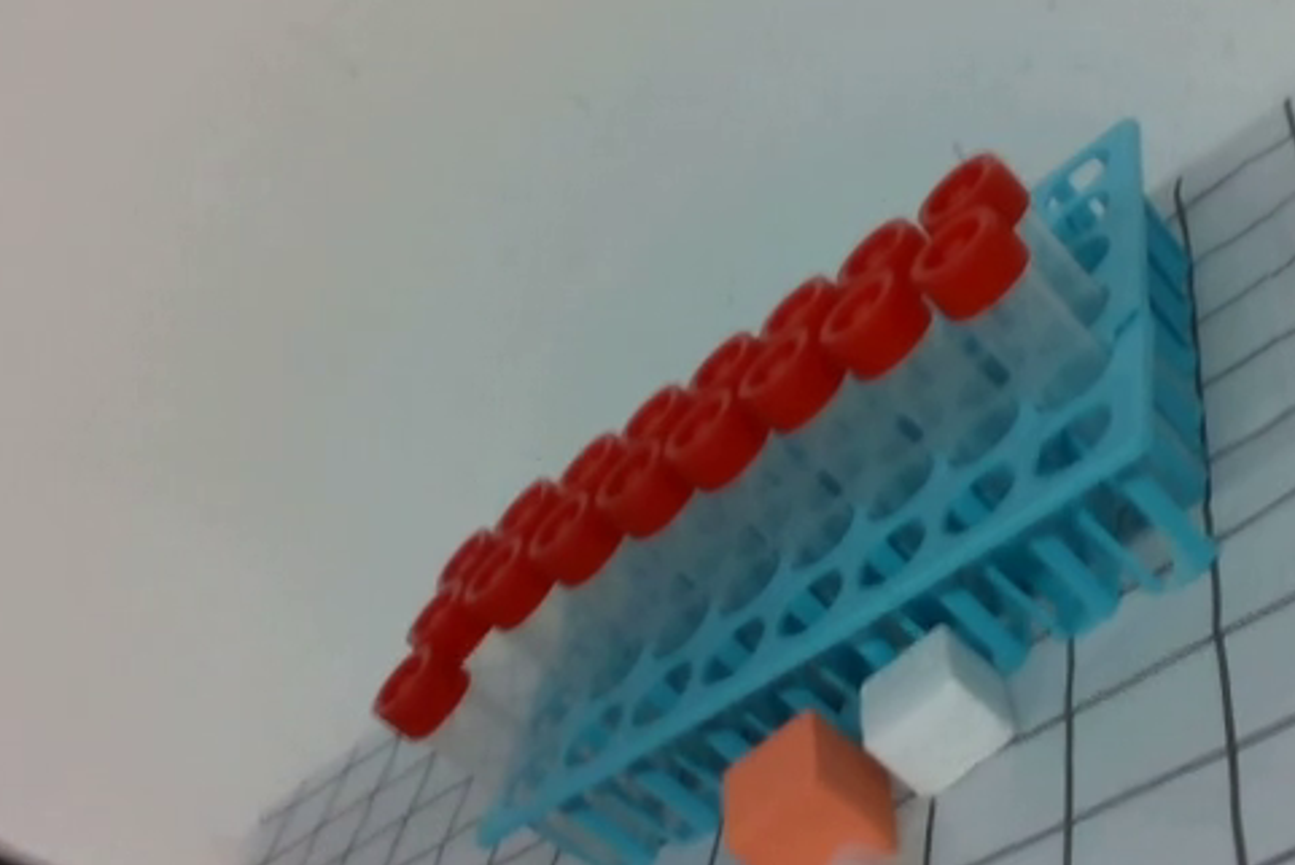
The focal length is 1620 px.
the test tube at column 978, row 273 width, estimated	2.5 centimeters
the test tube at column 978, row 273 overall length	5.7 centimeters
